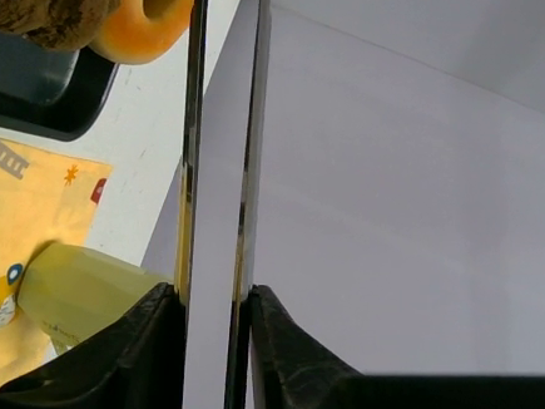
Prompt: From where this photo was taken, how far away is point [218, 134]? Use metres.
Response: 0.761 metres.

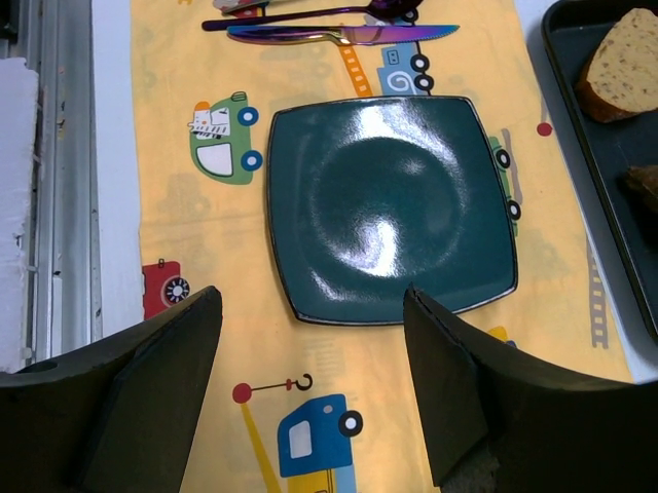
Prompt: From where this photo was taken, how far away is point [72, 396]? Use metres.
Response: 0.060 metres.

